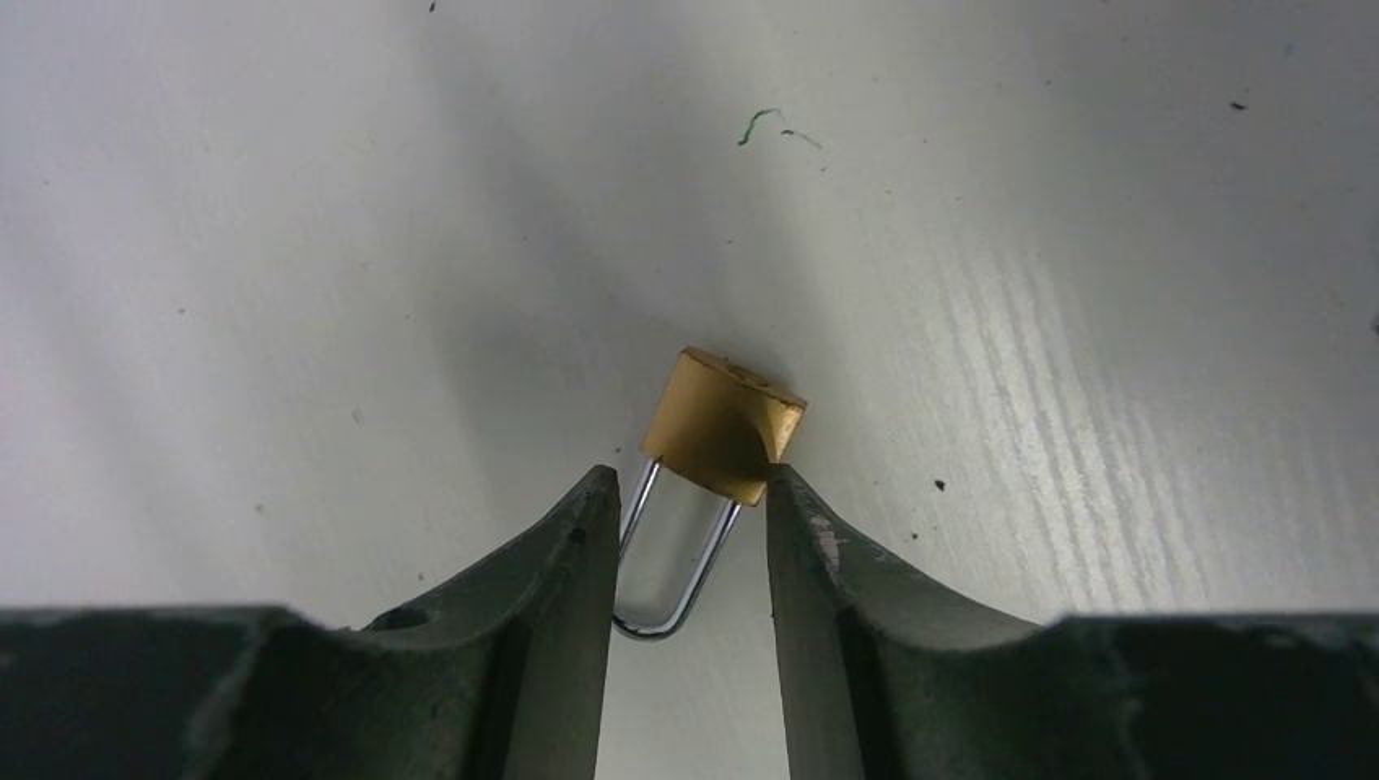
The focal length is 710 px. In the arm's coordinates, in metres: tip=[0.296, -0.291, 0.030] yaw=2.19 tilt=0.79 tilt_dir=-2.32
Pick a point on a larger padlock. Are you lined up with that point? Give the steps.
Larger padlock: at (726, 421)
Spot straight below the gripper: (696, 473)
Offset right in the picture ≈ 0.007 m
Offset up in the picture ≈ 0.012 m
Picture right, in the arm's axes = (cos(yaw), sin(yaw)) = (cos(2.19), sin(2.19)) = (-0.580, 0.814)
Picture up, in the arm's axes = (-sin(yaw), cos(yaw)) = (-0.814, -0.580)
Move = offset right × picture right + offset up × picture up = 0.007 × (-0.580, 0.814) + 0.012 × (-0.814, -0.580) = (-0.014, -0.001) m
Target = tip + move = (0.296, -0.291) + (-0.014, -0.001) = (0.282, -0.292) m
Distance to move = √((-0.014)² + (-0.001)²) = 0.014 m
Lined up (within 0.02 m)? 0.014 < 0.02, so yes
